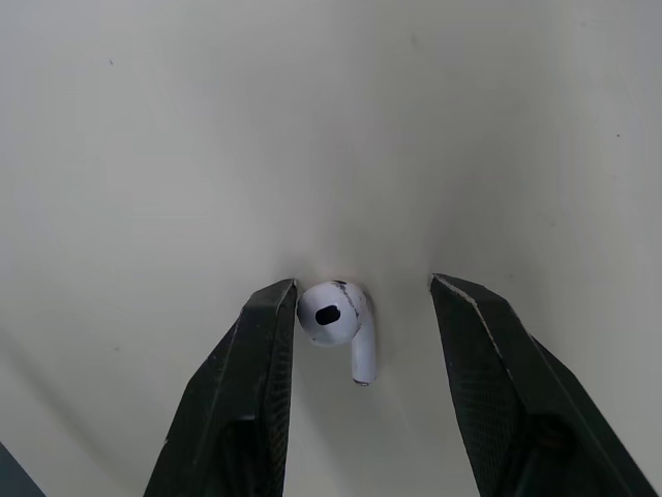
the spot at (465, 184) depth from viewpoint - 0.095 metres
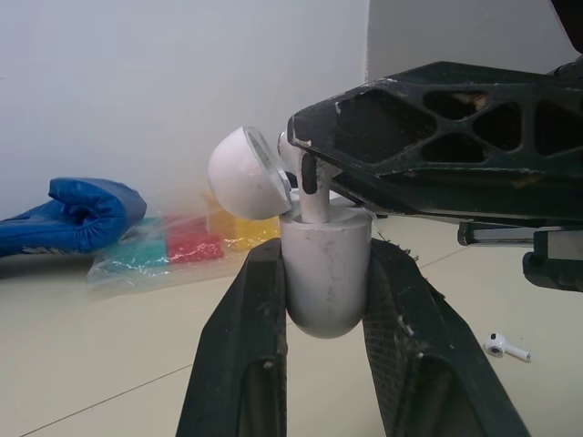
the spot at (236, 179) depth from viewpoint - 0.073 metres
